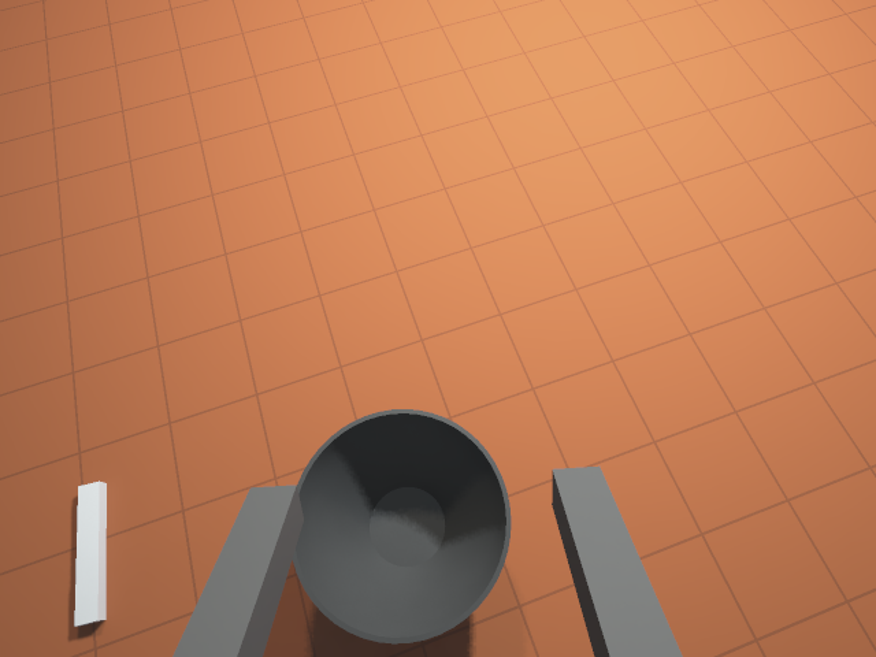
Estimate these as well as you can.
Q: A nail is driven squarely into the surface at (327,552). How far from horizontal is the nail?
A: approx. 32°
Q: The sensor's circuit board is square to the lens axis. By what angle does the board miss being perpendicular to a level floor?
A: approx. 66°
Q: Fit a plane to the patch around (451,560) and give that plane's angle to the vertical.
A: approx. 37°
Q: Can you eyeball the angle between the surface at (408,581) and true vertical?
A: approx. 38°
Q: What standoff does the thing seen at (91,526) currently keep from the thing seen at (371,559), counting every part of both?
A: approx. 10.2 cm
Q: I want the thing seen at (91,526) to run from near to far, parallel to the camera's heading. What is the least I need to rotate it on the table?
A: approx. 10°
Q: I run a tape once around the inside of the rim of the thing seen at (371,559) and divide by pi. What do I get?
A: approx. 8.4 cm
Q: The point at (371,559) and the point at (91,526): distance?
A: approx. 13.2 cm
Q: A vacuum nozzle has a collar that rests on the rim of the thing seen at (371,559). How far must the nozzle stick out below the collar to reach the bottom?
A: approx. 4.0 cm
